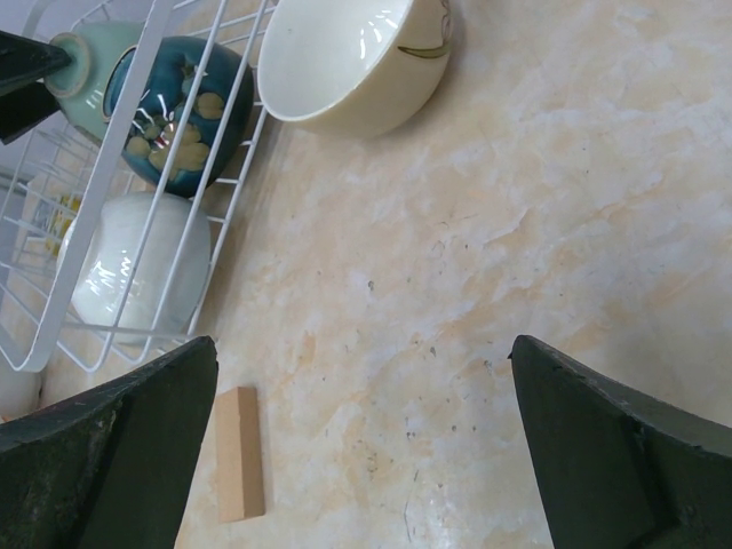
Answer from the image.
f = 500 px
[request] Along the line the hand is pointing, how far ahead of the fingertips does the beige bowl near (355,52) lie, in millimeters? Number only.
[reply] 225
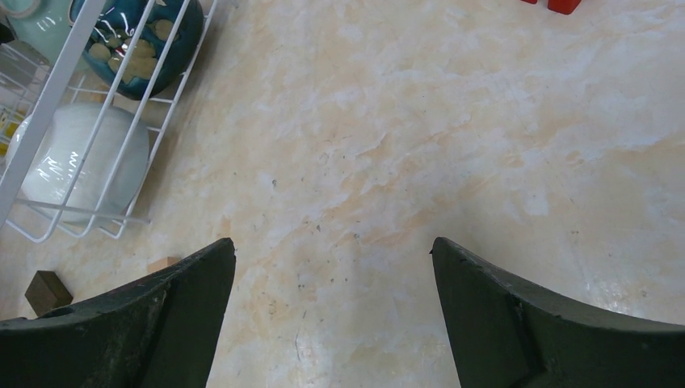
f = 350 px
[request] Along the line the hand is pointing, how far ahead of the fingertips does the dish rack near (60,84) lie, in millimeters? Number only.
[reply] 126
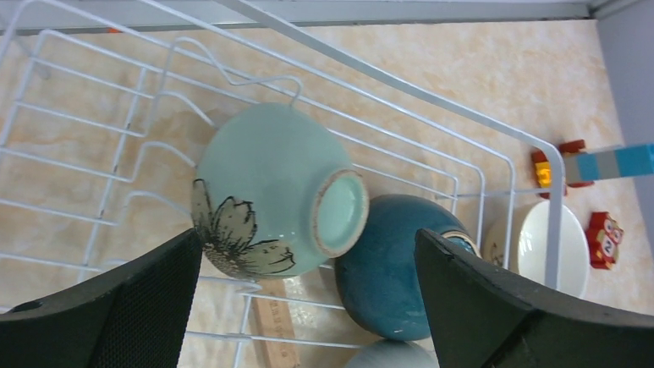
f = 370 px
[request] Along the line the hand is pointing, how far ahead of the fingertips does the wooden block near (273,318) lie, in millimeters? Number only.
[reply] 27
